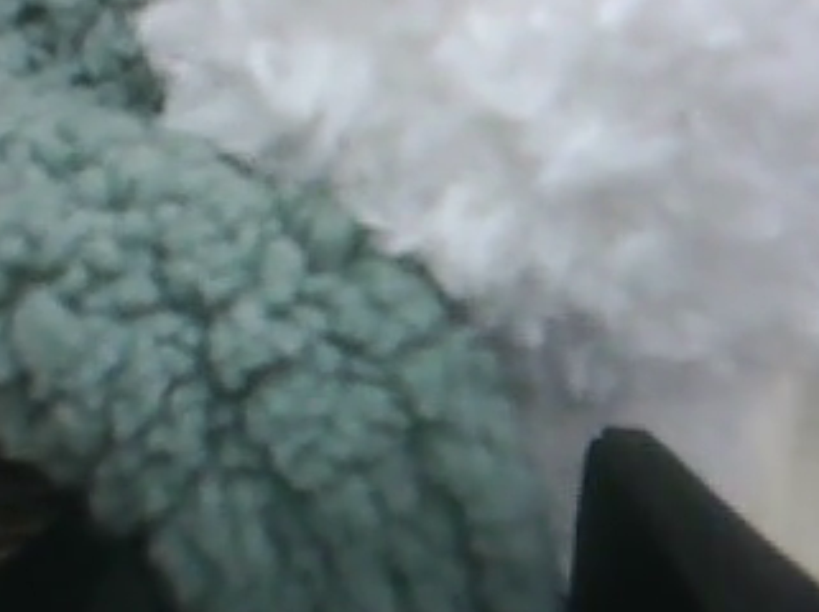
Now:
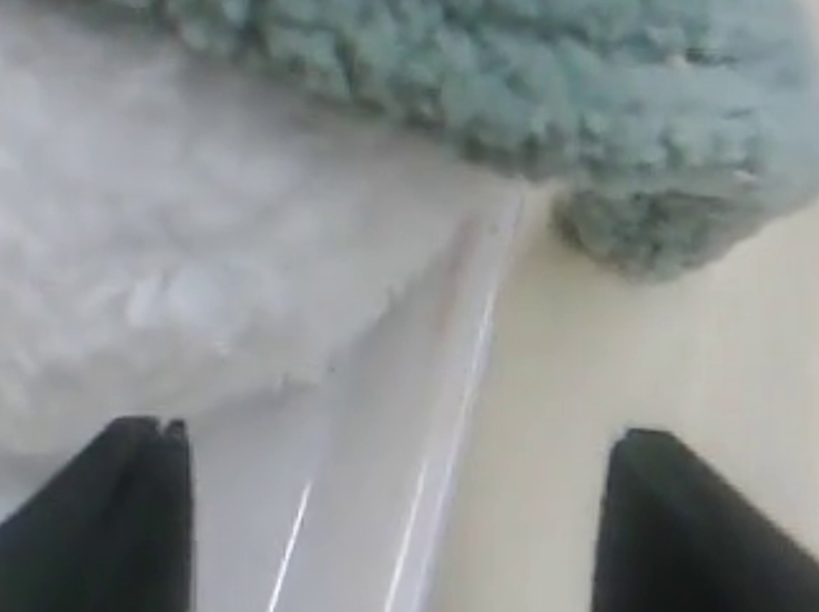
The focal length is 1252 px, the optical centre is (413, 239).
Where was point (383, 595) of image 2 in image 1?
out of view
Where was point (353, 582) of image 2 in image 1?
out of view
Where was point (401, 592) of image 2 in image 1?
out of view
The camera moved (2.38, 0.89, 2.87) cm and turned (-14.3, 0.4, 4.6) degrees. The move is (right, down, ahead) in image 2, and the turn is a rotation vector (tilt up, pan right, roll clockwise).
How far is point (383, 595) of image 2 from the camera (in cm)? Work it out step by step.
Match in image 1: out of view, so can't triangulate
Depth: about 18.7 cm
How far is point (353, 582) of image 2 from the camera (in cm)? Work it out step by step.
Match in image 1: out of view, so can't triangulate
Depth: about 18.6 cm
